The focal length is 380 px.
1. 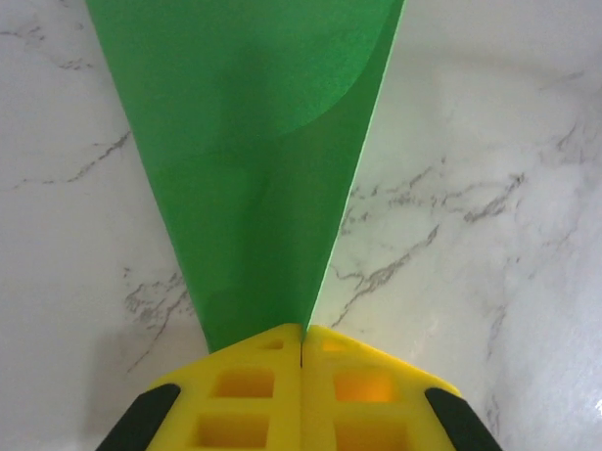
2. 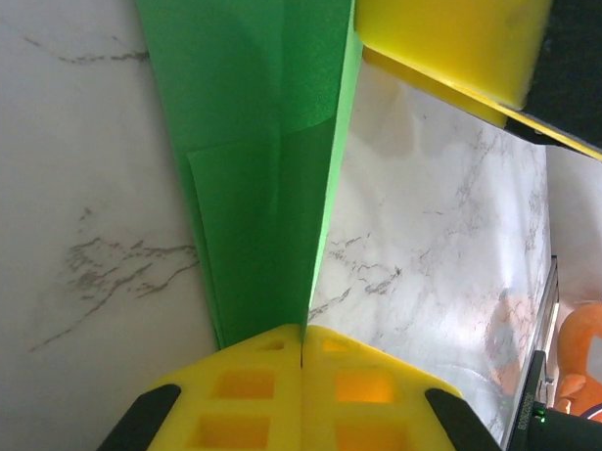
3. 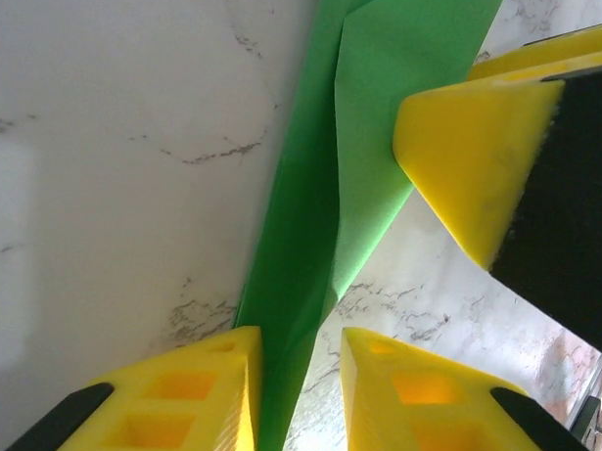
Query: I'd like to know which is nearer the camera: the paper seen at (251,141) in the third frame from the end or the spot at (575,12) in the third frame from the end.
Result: The paper seen at (251,141) in the third frame from the end.
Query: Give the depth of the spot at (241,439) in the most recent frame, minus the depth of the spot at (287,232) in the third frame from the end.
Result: -28 millimetres.
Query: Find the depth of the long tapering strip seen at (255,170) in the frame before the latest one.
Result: 91 millimetres.
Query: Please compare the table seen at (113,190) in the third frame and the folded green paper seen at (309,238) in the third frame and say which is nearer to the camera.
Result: The table.
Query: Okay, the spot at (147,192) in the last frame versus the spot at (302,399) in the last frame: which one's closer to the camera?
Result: The spot at (147,192) in the last frame.
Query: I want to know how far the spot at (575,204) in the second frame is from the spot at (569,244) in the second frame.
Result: 62 millimetres.
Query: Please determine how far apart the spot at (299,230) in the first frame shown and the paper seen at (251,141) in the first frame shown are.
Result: 26 millimetres.
